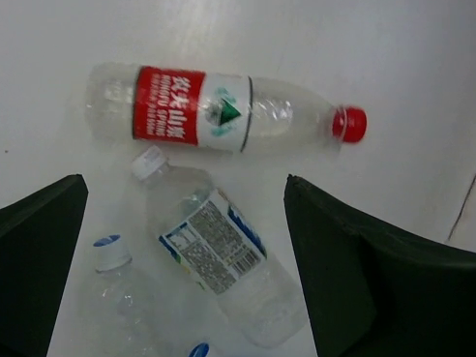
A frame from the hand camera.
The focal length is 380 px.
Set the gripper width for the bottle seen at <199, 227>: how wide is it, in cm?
6.2 centimeters
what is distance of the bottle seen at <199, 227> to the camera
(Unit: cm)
29.6 centimeters
